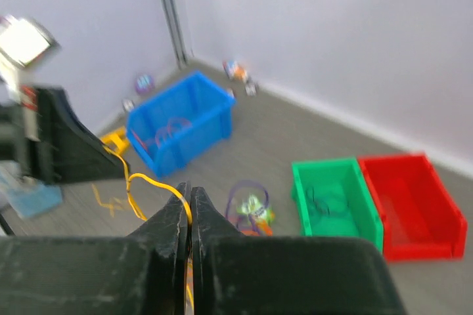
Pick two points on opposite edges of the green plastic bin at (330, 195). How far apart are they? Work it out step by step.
Actual size ≈ 12.5 cm
Opposite edges: (298, 210), (374, 204)
Size in pixels = √((374 - 298)² + (210 - 204)²) = 76 px
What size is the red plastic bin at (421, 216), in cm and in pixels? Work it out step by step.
Actual size ≈ 18.3 cm
Opposite edges: (402, 155), (430, 259)
Size in pixels = √((430 - 402)² + (259 - 155)²) = 108 px
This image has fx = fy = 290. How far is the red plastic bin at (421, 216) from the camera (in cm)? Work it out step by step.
Distance = focal length × actual size / size in pixels = 290 × 18.3 / 108 = 49.1 cm
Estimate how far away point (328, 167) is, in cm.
54.6
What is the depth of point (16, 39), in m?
0.257
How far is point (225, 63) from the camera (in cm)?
84.6
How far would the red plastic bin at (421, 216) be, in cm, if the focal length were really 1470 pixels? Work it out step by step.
Distance = focal length × actual size / size in pixels = 1470 × 18.3 / 108 = 249.1 cm
